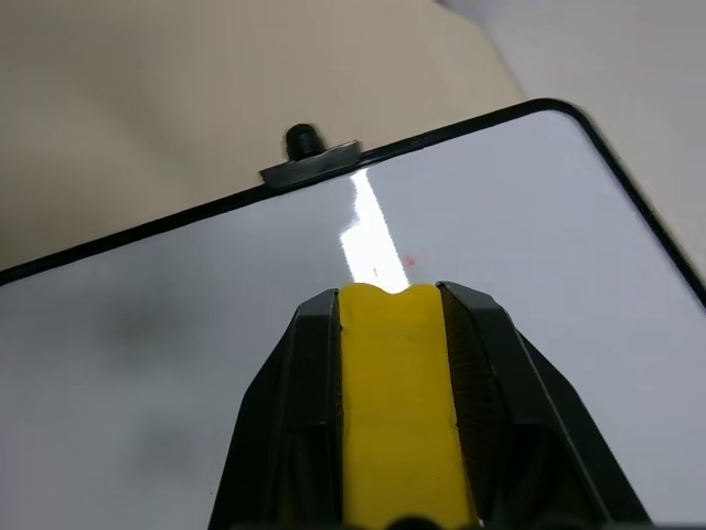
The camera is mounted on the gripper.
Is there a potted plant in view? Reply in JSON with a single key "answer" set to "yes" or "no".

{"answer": "no"}

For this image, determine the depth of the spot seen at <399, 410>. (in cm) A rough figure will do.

8 cm

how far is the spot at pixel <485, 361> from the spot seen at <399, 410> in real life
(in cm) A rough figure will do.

2 cm

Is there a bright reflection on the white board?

Yes, a bright streak of light is reflected on the white board.

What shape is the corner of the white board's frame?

The corner of the frame is rounded.

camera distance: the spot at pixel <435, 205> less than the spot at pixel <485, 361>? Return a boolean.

false

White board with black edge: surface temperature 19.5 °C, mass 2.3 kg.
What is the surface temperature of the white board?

The white board's surface temperature is 19.5 °C.

